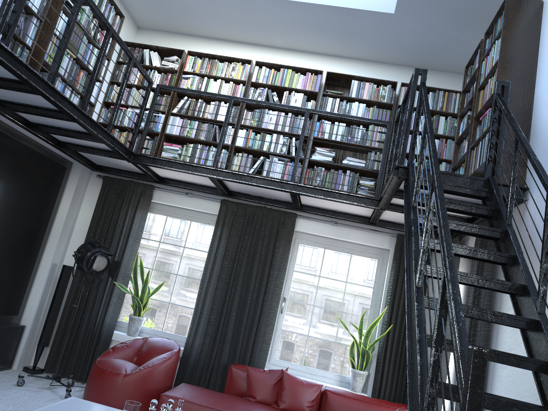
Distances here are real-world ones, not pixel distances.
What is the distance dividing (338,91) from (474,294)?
289cm

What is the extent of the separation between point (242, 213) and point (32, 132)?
7.83 ft

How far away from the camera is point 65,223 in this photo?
5693 millimetres

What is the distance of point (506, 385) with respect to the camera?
3163mm

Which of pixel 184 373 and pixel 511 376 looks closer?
pixel 511 376

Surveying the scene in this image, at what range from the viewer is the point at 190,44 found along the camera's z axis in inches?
252

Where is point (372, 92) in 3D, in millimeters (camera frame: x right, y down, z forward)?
(1177, -1129, 5685)

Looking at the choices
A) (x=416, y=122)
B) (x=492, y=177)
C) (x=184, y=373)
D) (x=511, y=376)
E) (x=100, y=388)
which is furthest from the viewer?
(x=184, y=373)

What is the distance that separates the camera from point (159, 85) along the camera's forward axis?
5239mm

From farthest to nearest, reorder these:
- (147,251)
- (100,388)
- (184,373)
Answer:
(147,251) → (184,373) → (100,388)

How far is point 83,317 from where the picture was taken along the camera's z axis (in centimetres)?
553

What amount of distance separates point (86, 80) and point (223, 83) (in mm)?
1610

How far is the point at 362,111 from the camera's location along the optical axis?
222 inches

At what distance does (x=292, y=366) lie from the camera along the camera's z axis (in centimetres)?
535

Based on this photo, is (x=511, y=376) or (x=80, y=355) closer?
(x=511, y=376)

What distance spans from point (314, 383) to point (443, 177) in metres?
2.54

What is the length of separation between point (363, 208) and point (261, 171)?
138 centimetres

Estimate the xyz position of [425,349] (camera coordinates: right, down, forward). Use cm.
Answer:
(63, 67, 197)

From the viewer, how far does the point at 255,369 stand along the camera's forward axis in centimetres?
479

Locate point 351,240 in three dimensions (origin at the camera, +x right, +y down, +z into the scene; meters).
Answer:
(0.90, 0.62, 5.52)

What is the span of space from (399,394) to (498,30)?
3696 millimetres

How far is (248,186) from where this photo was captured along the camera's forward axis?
209 inches

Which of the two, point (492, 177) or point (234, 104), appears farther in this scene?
point (234, 104)
